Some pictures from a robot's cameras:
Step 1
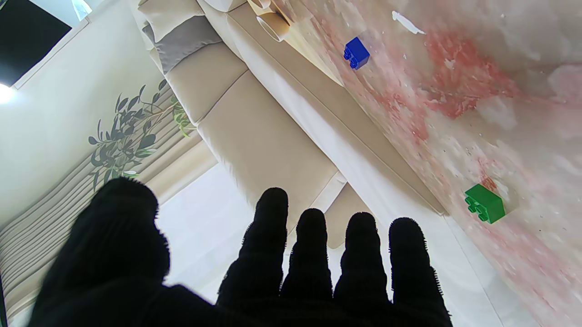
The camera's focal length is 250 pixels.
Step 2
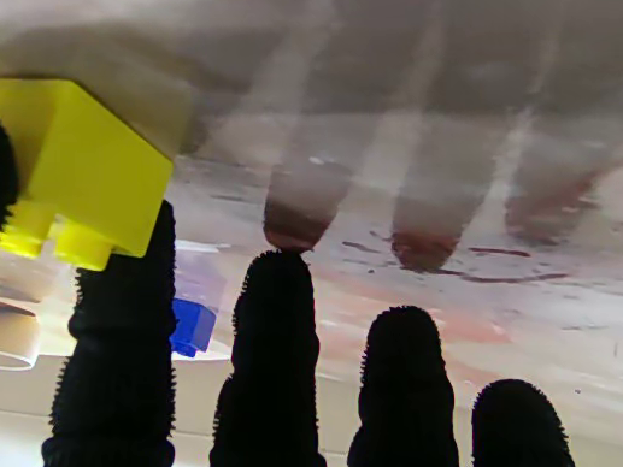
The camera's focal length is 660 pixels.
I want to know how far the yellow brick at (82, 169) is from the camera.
3.8 inches.
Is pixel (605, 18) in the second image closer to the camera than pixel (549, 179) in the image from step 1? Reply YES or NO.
YES.
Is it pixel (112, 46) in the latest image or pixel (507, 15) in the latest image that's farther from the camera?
Pixel (112, 46) in the latest image.
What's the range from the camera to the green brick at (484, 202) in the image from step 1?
11.0 inches.
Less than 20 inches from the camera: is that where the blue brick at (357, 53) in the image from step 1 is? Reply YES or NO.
YES.
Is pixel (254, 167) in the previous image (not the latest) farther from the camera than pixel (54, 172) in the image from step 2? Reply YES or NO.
YES.
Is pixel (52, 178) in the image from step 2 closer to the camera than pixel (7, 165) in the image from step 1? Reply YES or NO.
YES.
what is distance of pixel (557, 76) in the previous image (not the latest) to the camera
5.2 inches.
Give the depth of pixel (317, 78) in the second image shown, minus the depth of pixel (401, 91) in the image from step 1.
-9.4 inches.
